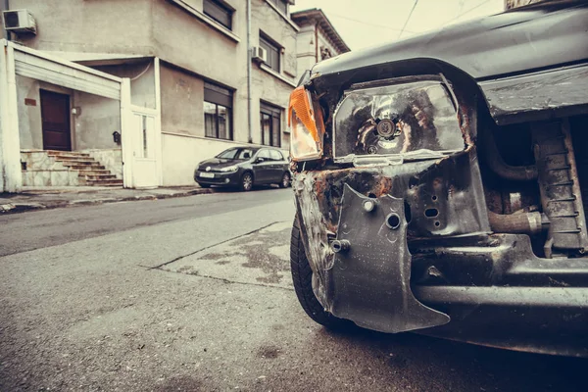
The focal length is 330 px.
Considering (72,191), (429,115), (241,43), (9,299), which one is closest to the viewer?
(429,115)

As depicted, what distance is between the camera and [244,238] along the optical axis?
3.61m

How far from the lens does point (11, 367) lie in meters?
1.34

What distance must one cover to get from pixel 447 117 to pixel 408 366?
0.98 m

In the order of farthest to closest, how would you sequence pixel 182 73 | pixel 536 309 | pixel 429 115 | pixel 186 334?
pixel 182 73 > pixel 186 334 > pixel 429 115 > pixel 536 309

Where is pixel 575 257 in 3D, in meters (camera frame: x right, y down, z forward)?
(0.86, 0.19, 1.02)

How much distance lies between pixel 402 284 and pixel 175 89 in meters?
11.8

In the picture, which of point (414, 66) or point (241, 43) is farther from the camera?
point (241, 43)

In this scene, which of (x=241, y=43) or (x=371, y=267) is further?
(x=241, y=43)

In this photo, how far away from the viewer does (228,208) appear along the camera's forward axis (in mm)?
6281

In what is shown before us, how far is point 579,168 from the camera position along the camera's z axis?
1143 millimetres

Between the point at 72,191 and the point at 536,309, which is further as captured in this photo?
the point at 72,191

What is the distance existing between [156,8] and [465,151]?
38.8 ft

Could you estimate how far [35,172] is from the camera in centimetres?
1051

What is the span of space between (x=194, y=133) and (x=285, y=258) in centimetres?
1033

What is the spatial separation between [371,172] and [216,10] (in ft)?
48.6

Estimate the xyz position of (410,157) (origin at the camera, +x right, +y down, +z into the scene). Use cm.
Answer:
(39, -13, 112)

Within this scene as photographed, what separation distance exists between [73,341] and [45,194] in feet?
25.5

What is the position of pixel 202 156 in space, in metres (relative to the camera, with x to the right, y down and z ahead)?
(-3.42, -1.48, 12.46)

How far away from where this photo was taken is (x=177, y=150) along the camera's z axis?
1138 centimetres

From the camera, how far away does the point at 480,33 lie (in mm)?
1069

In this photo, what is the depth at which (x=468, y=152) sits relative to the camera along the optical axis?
1.07 metres

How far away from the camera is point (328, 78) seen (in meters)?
1.30
